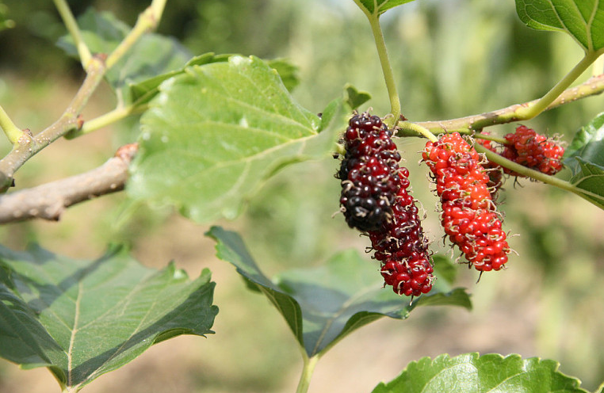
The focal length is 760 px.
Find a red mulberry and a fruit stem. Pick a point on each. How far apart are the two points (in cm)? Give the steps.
Red mulberry: at (467, 202), depth ≈ 14.7 cm
Fruit stem: at (534, 173), depth ≈ 15.5 cm
Difference in the image plane ≈ 1.7 cm
Depth difference = 15.5 − 14.7 = 0.8 cm
Distance = √(difference in the image plane² + depth difference²) = √(1.7² + 0.8²) = 1.9 cm
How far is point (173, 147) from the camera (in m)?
0.123
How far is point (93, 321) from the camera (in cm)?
18.3
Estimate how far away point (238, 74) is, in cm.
13.7
